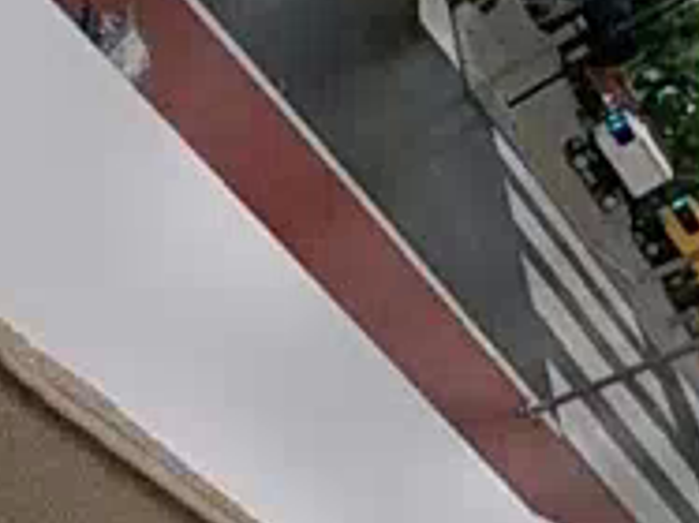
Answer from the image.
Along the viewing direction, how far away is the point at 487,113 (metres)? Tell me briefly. The z-distance from the camera to the point at 487,113 is 6.865 m.
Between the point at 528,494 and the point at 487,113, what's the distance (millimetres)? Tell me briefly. A string stretched from the point at 528,494 to the point at 487,113 would measure 4160 mm.
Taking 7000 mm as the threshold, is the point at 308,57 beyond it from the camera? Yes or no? no
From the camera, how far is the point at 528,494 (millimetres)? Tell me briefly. The point at 528,494 has a depth from the camera of 3287 mm.
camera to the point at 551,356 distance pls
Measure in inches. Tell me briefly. The point at 551,356 appears at a camera distance of 180.5 in.
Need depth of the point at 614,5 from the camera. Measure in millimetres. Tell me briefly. In camera coordinates, the point at 614,5 has a depth of 7876 mm.
